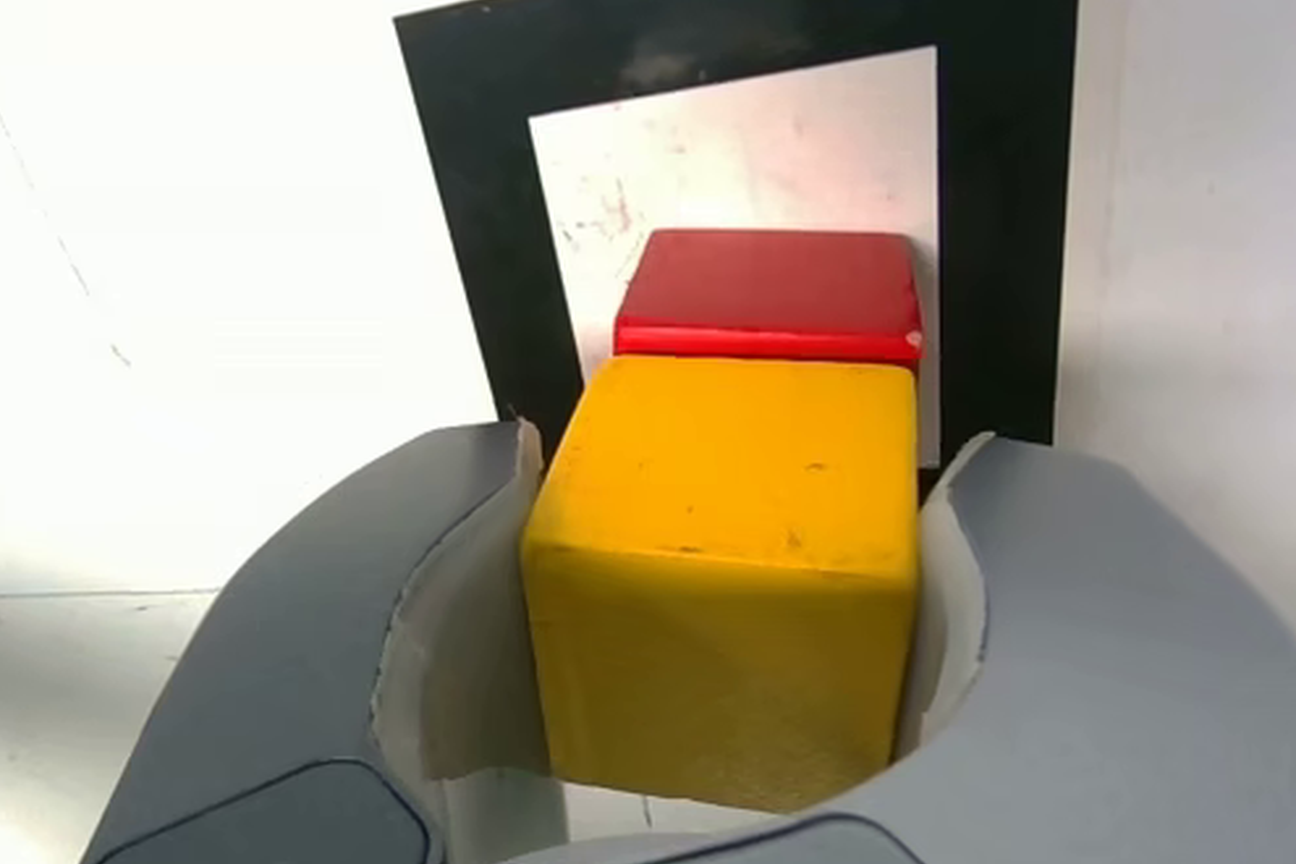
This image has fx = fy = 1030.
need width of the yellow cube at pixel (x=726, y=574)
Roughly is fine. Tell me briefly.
Just about 4 centimeters.

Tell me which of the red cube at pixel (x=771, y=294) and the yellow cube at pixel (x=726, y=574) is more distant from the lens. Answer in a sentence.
The more distant is the red cube.

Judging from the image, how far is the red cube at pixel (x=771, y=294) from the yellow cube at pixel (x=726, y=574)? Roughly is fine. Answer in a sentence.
My estimate is 6 centimeters.

